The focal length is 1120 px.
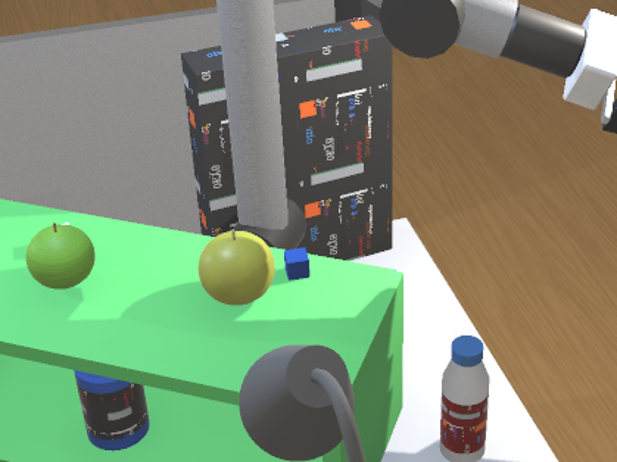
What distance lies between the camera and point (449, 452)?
110.0 cm

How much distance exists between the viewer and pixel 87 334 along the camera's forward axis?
1018mm

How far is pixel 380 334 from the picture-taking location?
3.342 feet

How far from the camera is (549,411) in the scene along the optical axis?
2.195 meters

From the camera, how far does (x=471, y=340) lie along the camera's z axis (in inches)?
41.27

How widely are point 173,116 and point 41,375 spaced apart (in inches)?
22.19

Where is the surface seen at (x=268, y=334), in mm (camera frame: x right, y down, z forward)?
(-35, 92, 1006)

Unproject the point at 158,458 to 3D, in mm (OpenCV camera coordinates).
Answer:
(-145, 220, 1110)

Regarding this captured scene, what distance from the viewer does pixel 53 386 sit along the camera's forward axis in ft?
3.937

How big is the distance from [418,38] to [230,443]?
44.7 cm

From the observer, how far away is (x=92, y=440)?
3.695 ft

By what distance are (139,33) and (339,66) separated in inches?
18.15

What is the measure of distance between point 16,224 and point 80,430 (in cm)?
21.8

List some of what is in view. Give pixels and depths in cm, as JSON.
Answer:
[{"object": "bottle", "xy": [464, 402], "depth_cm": 105.4}, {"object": "box", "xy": [317, 136], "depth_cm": 125.9}]

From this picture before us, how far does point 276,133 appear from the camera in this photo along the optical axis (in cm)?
114.0
